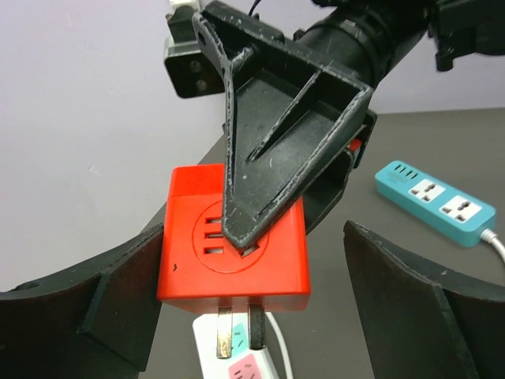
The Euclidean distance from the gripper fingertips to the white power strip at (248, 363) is 11 in.
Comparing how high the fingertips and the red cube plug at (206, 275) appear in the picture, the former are higher.
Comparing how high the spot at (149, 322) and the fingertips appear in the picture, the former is lower.
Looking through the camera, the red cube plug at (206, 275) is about 5 in away.
